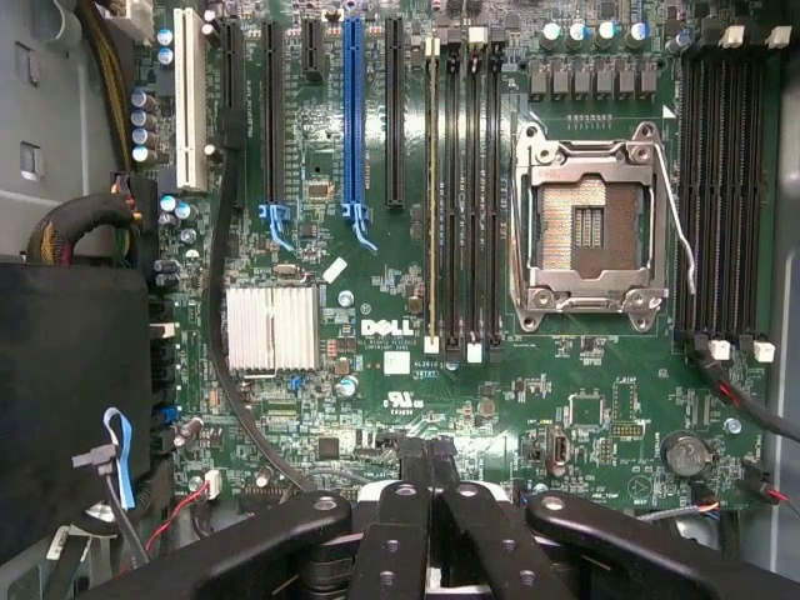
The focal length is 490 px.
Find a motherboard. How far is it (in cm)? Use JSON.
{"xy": [504, 203], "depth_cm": 24.7}
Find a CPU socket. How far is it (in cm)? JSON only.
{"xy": [588, 234], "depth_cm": 24.5}
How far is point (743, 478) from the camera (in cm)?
25.1
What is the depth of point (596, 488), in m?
0.255
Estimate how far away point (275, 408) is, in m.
0.260
